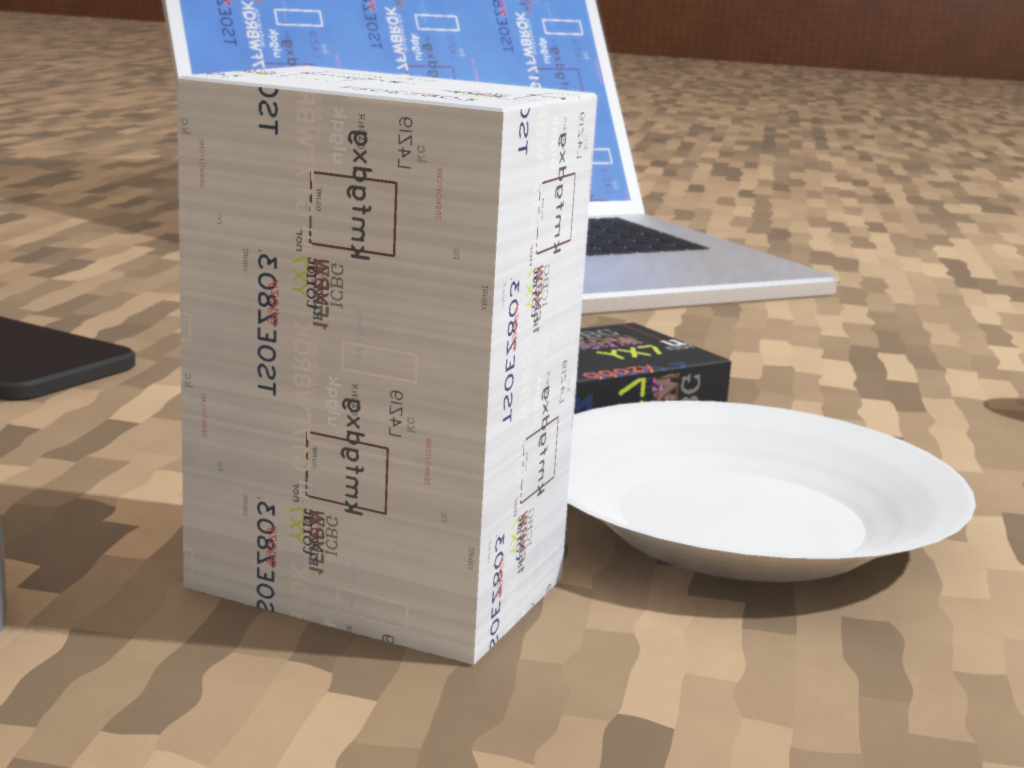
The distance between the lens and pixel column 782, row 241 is 1011mm.
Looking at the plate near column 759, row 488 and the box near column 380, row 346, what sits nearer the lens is the box.
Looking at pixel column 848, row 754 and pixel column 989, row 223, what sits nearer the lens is pixel column 848, row 754.
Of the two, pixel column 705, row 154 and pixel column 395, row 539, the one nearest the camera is pixel column 395, row 539.
